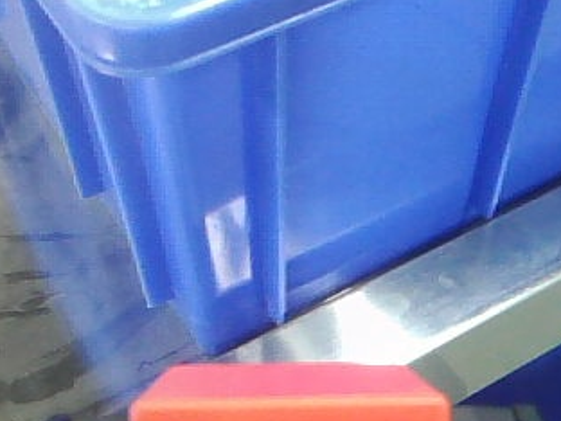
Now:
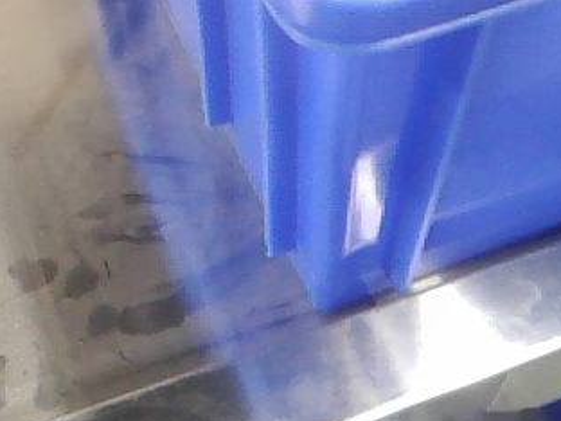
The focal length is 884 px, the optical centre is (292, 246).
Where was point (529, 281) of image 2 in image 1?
[396, 294]
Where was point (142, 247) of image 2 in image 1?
[29, 320]
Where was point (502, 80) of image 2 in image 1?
[318, 99]
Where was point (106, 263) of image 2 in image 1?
out of view
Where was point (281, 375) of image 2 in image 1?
hidden
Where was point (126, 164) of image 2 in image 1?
[8, 246]
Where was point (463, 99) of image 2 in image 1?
[281, 118]
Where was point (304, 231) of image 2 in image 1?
[175, 273]
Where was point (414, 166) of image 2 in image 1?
[256, 190]
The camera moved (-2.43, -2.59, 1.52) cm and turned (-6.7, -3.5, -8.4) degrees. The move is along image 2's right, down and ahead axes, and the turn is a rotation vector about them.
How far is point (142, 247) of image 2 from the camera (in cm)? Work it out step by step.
Match in image 1: (29, 320)
Lens distortion: small
Corrected for the turn = (29, 320) rotated by (6.7, 3.5, 8.4) degrees = (86, 182)
Disparity in y = 182 - 247 = -65 px
Pixels from centre = 182 - 246 = -64 px
Depth = (focal length × move down - pixels from centre × move ahead) / disparity = (884 × (-2.59) - (-64) × 1.52) / (-65) = (-2289.56 - (-97.28)) / (-65) = -2192.28 / (-65) = 33.7 cm
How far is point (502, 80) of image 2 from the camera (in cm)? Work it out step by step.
Match in image 1: (318, 99)
Lens distortion: small
Corrected for the turn = (318, 99) rotated by (6.7, 3.5, 8.4) degrees = (403, -1)
Disparity in x = 403 - 502 = -99 px
Pixels from centre = 403 - 292 = 111 px
Depth = (focal length × move right - pixels from centre × move ahead) / disparity = (884 × (-2.43) - 111 × 1.52) / (-99) = (-2148.12 - 168.72) / (-99) = -2316.84 / (-99) = 23.4 cm
